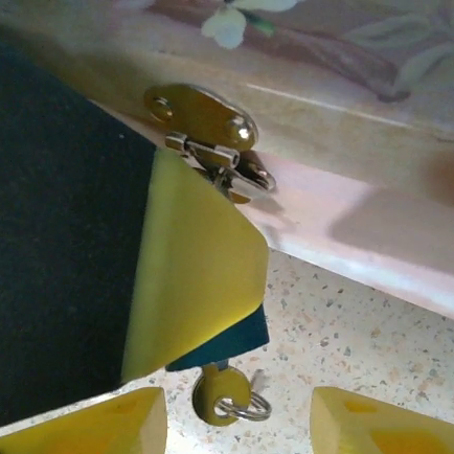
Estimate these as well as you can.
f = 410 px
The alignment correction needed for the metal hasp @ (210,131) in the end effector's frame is 0.2 inches left and 2.3 inches up.
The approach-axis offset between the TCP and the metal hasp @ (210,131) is 0.6 inches.
